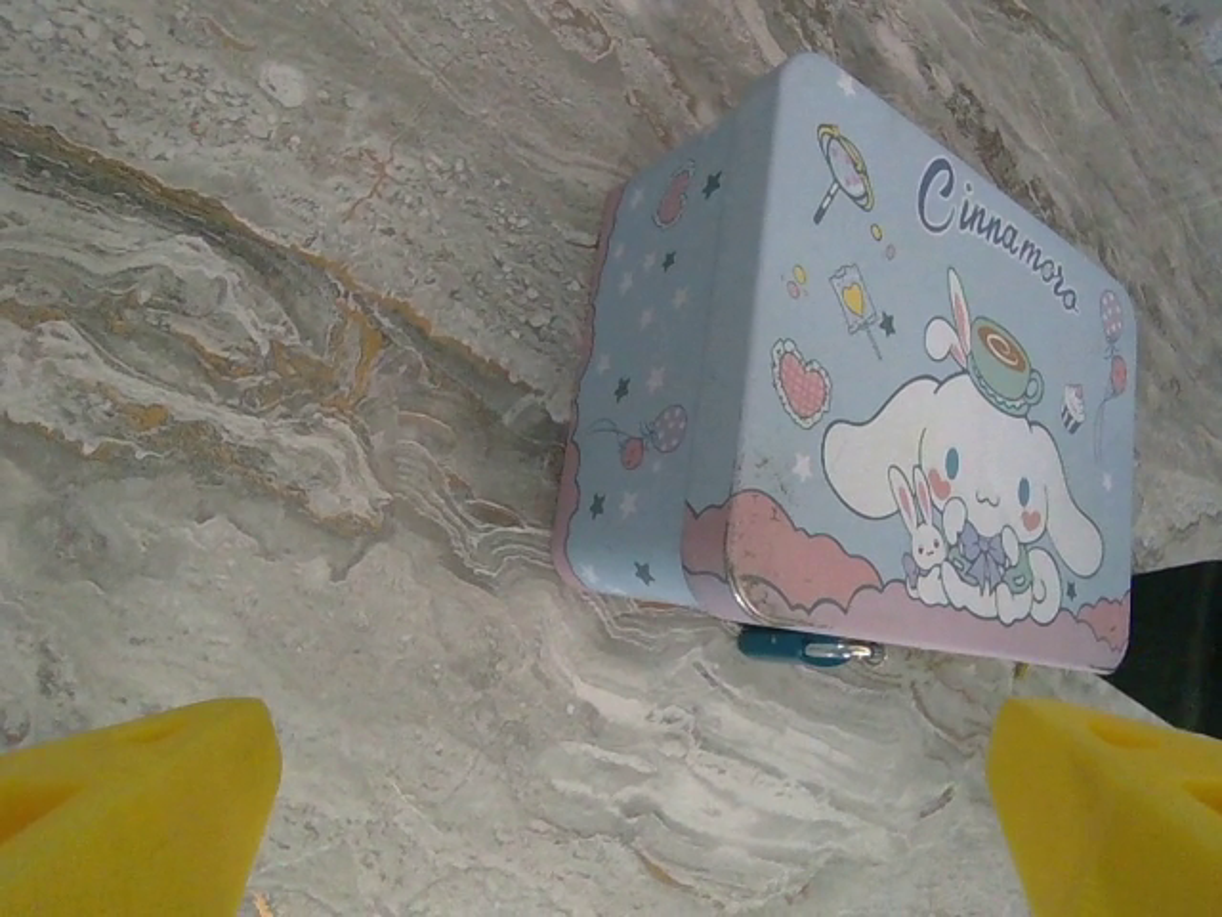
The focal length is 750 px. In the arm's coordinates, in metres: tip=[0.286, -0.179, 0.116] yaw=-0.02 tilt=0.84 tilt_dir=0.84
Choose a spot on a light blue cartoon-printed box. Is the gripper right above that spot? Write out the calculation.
Light blue cartoon-printed box: at (854, 405)
Spot straight below the gripper: (374, 662)
Gap right in the picture: about 0.080 m
Gap up in the picture: about 0.058 m
Picture right, in the arm's axes = (cos(yaw), sin(yaw)) = (cos(-0.02), sin(-0.02)) = (1.000, -0.020)
Picture up, in the arm's axes = (-sin(yaw), cos(yaw)) = (0.020, 1.000)
Move = gap right * picture right + gap up * picture up = 0.080 * (1.000, -0.020) + 0.058 * (0.020, 1.000) = (0.081, 0.056) m
Target = tip + move = (0.286, -0.179) + (0.081, 0.056) = (0.367, -0.123) m
Distance to move = sqrt(0.081^2 + 0.056^2) = 0.098 m
Lined up (within 0.02 m)? 0.098 >= 0.02, so no
